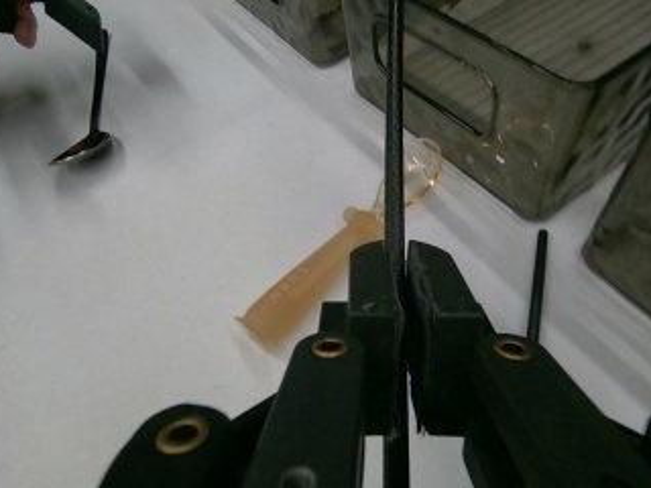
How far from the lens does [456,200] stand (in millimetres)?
217

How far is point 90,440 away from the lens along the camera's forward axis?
0.18 meters

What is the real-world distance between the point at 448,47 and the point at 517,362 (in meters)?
0.16

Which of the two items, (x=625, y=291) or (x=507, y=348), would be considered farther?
(x=625, y=291)

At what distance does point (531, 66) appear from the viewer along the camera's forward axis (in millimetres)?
150

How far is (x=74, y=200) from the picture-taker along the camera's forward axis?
0.27 metres

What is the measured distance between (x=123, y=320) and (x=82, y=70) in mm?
249

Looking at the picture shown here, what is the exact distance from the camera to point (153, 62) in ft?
1.15

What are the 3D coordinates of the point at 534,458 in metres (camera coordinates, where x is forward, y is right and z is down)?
(0.049, 0.024, 0.024)

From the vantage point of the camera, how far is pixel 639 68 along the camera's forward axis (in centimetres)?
14.8

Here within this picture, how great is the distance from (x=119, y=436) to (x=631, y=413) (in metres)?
0.19

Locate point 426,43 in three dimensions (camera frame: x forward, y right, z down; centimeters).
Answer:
(19.4, 4.5, -8.9)

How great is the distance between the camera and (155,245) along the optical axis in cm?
23.9

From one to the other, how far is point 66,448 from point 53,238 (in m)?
0.12

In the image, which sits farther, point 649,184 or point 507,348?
point 649,184

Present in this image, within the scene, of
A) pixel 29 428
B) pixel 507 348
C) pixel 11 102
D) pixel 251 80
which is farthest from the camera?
pixel 11 102

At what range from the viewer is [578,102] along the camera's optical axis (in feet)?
0.48

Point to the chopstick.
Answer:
(393, 123)
